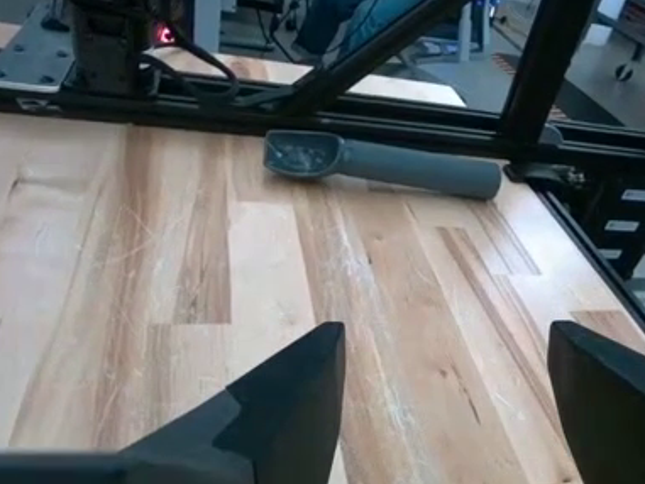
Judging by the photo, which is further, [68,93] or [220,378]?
[68,93]

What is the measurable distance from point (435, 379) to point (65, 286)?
0.677 ft

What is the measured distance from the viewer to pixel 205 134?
481 mm

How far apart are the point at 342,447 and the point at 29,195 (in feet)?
0.853

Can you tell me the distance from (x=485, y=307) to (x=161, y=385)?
200mm

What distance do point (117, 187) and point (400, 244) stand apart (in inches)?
7.81

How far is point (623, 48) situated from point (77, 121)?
14.595ft

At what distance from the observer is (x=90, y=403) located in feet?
0.854

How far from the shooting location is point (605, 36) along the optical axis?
3.873 meters

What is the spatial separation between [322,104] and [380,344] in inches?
9.93

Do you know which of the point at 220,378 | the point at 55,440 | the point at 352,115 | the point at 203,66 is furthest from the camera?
the point at 203,66

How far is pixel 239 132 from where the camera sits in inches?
19.18

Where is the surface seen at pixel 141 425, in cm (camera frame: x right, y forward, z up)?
(-7.8, 25.3, -8.1)

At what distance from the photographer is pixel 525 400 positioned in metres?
0.292

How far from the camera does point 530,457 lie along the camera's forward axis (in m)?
0.262

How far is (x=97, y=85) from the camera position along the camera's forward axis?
45.8 cm

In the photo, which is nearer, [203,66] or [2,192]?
[2,192]

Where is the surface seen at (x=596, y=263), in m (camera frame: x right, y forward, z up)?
(0.224, 0.419, -0.017)

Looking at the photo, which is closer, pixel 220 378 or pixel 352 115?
pixel 220 378

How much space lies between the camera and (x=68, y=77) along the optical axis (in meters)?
0.469

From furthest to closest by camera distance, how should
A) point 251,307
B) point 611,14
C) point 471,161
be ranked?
1. point 611,14
2. point 471,161
3. point 251,307

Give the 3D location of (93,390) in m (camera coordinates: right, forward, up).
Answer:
(-0.103, 0.266, -0.068)

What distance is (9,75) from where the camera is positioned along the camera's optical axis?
450 mm
